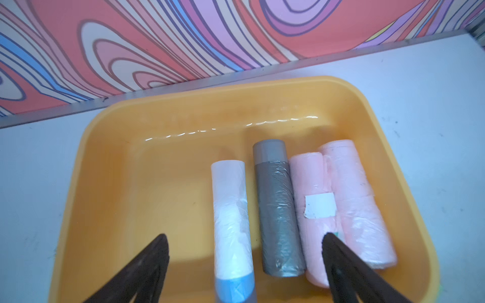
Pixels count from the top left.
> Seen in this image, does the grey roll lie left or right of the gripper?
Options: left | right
right
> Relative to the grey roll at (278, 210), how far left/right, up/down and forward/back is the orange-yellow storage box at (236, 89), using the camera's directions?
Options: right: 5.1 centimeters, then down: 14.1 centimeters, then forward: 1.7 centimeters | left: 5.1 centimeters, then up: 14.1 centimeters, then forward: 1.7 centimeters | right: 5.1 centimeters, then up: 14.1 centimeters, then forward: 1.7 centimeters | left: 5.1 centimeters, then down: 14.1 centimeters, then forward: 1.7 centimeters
left: 5.1 centimeters, then up: 14.1 centimeters, then forward: 1.7 centimeters
